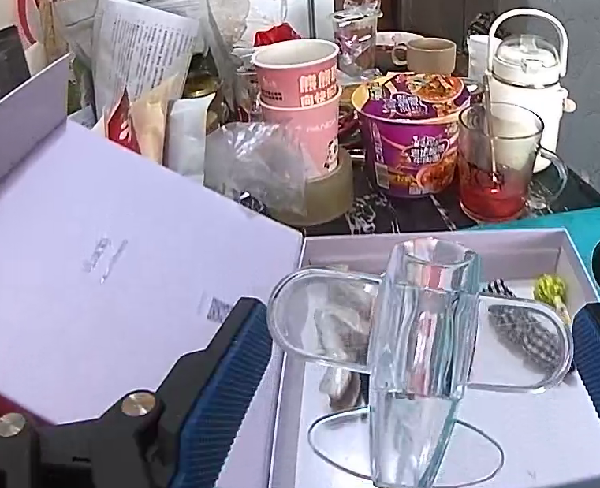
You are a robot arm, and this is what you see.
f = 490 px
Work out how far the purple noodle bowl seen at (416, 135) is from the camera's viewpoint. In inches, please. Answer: It's 18.9 in away.
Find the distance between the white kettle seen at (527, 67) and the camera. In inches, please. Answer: Close to 17.9 in.
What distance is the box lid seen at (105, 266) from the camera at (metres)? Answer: 0.288 m from the camera.
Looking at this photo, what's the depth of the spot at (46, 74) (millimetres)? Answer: It's roughly 302 mm from the lens.
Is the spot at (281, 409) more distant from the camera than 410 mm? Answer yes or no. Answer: No.
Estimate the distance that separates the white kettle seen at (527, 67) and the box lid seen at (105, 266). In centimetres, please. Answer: Best guess: 45.0 cm.
